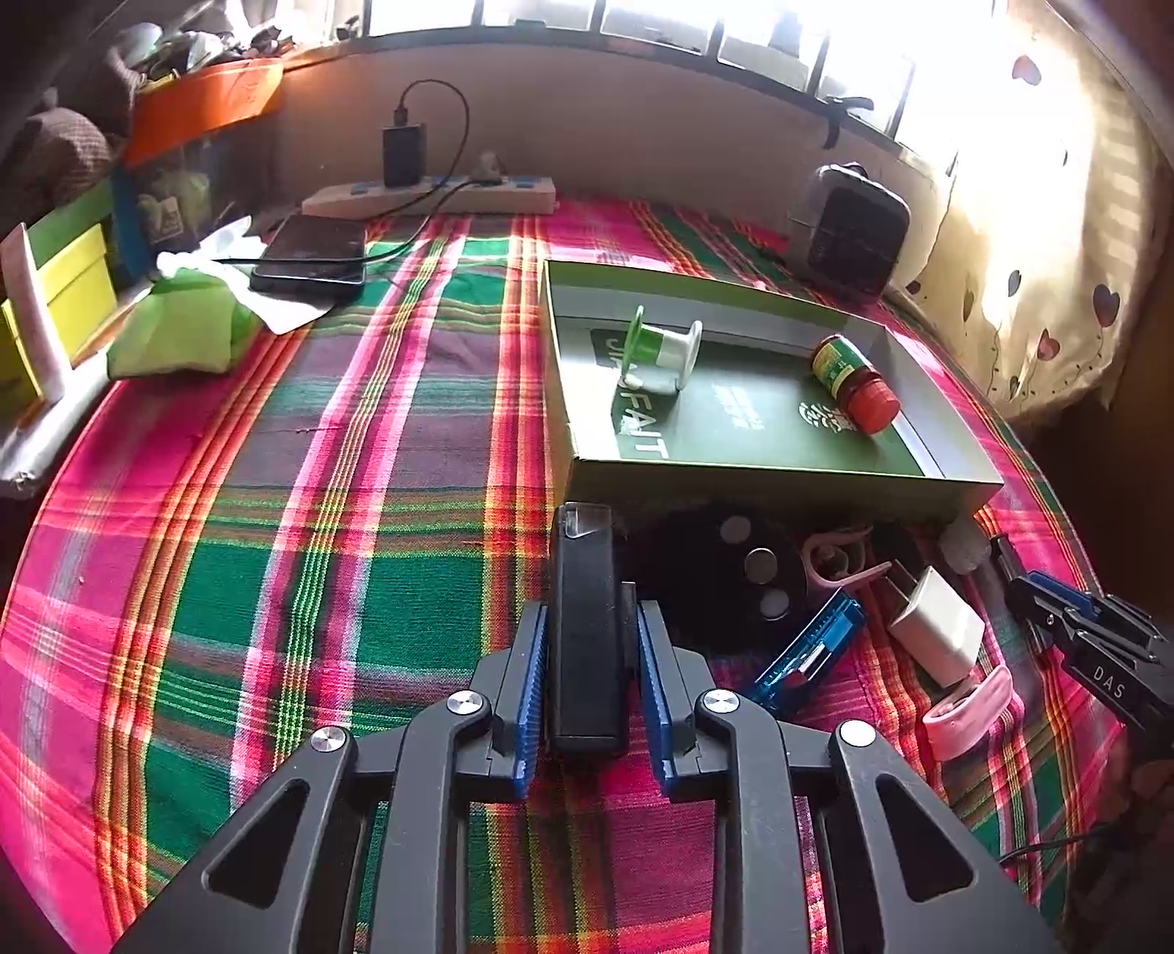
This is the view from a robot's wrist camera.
(1) Give a pixel on a green box, and its distance along the optical axis in metres. (Use NOT_FOUND if it's out of view.)
Solution: column 771, row 470, 0.135 m
